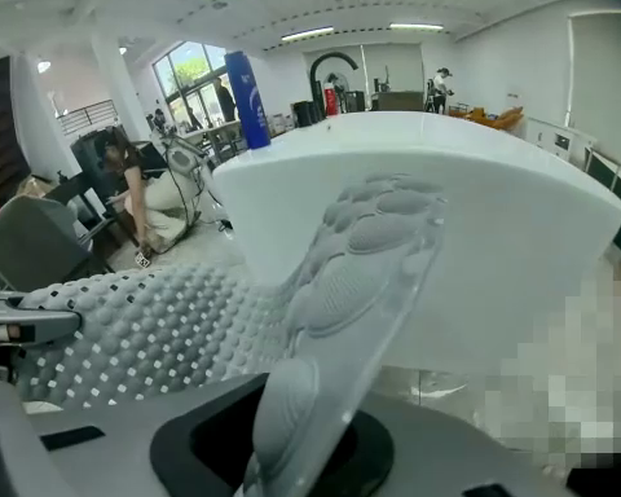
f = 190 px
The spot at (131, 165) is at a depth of 94.9 cm.
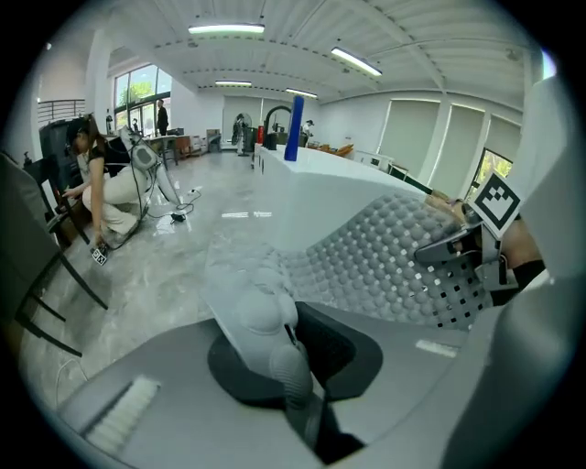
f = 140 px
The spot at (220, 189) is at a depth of 154.4 cm.
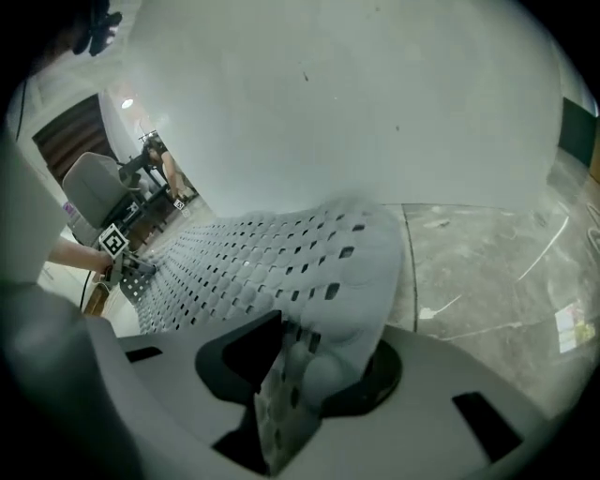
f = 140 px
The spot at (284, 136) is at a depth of 16.5 cm.
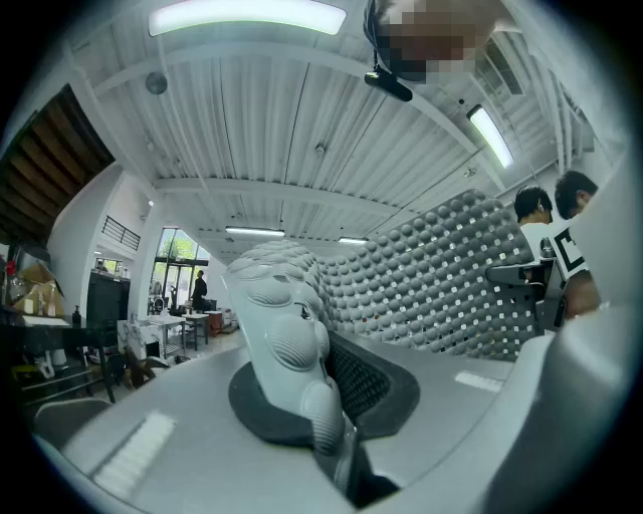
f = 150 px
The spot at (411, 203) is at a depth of 248.4 cm.
